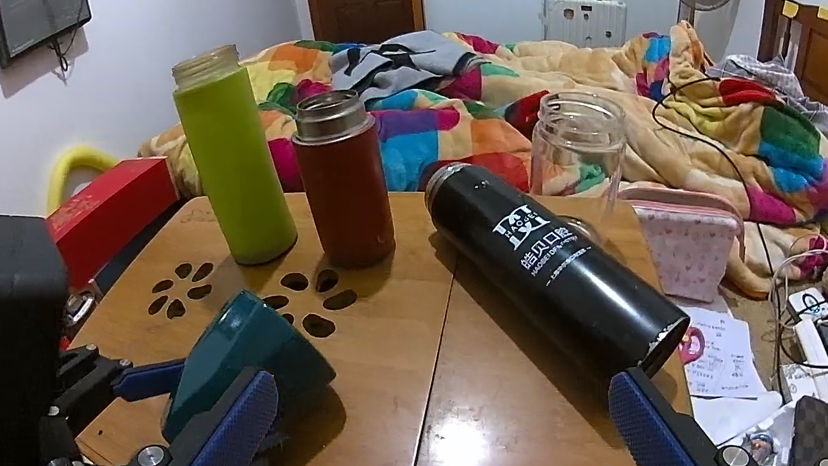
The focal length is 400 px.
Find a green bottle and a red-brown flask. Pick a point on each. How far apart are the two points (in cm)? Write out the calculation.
Green bottle: pixel (215, 103), depth ≈ 23.2 cm
Red-brown flask: pixel (336, 132), depth ≈ 24.0 cm
Difference in the image plane ≈ 9.6 cm
Depth difference = 24.0 − 23.2 = 0.8 cm
Distance = √(difference in the image plane² + depth difference²) = √(9.6² + 0.8²) = 9.6 cm
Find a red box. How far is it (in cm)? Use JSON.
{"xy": [115, 199], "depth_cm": 47.9}
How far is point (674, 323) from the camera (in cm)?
16.8
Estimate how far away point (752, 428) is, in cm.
29.7
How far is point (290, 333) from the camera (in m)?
0.175
